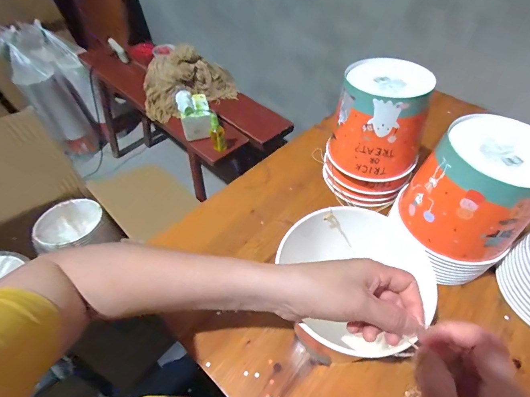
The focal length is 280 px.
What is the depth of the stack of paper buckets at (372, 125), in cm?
48.1
